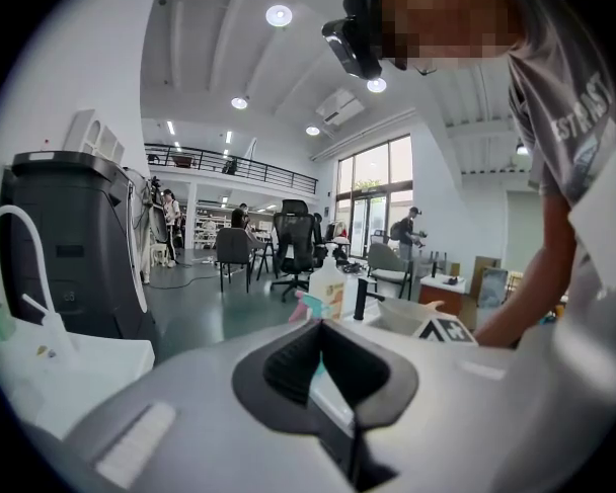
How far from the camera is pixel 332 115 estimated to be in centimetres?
388.7

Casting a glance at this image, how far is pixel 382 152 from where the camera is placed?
4628 mm

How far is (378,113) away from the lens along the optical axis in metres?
3.830

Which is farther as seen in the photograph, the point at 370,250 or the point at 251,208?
the point at 251,208

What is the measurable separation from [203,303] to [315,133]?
20.774 feet

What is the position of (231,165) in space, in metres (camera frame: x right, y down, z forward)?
(-3.003, -3.133, 5.235)

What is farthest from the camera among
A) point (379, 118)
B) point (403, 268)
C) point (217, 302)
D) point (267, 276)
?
point (379, 118)

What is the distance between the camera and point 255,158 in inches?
224.33

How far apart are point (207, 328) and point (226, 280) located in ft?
4.149

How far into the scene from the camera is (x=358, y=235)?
5.618 meters

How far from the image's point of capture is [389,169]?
4.429 meters

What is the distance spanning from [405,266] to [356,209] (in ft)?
15.597

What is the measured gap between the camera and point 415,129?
10.818 ft

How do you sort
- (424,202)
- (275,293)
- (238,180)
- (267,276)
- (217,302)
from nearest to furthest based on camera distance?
(217,302) → (275,293) → (267,276) → (424,202) → (238,180)

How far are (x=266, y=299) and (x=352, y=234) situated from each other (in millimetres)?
4792

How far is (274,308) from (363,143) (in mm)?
6027

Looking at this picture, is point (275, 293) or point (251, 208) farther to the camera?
point (251, 208)

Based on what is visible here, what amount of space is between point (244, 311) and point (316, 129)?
20.401ft

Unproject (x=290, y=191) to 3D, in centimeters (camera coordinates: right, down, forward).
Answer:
(-77.0, -233.7, 630.5)

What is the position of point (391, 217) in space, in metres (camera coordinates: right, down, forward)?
(2.716, -0.961, 4.530)

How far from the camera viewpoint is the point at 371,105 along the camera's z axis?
149.04 inches

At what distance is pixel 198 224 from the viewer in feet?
17.966

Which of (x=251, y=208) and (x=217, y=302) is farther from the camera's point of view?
(x=251, y=208)
